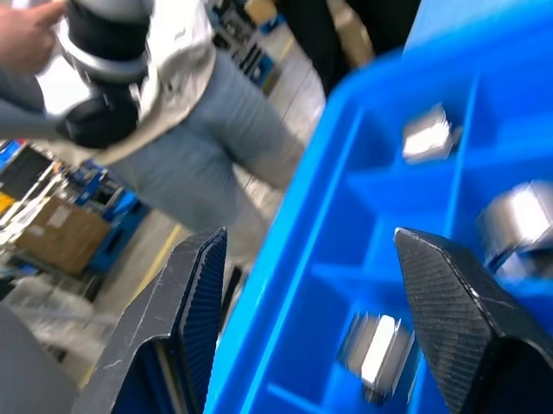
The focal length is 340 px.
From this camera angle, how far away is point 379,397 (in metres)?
0.124

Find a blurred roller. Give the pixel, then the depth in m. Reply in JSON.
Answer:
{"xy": [373, 354], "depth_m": 0.124}

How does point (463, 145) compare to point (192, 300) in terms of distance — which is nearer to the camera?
point (192, 300)

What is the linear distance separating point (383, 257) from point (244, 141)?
635mm

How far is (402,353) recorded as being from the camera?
12.4 cm

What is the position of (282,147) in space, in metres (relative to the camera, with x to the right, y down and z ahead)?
(0.027, -0.146, 0.831)

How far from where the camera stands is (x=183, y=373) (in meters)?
0.063

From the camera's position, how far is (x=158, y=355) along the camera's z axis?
6.1cm

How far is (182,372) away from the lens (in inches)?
2.49

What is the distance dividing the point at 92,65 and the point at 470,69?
263 mm

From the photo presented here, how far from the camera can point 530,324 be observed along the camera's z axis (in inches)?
2.38

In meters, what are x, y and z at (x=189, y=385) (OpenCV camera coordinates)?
(-0.016, 0.034, 0.065)

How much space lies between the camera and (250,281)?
145mm

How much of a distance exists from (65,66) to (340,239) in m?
0.277

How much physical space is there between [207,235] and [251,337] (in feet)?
0.196

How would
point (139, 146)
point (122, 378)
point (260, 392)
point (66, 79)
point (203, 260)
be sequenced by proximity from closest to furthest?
point (122, 378) → point (203, 260) → point (260, 392) → point (66, 79) → point (139, 146)

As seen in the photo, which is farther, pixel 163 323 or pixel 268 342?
pixel 268 342

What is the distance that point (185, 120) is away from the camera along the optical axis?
66.9 centimetres
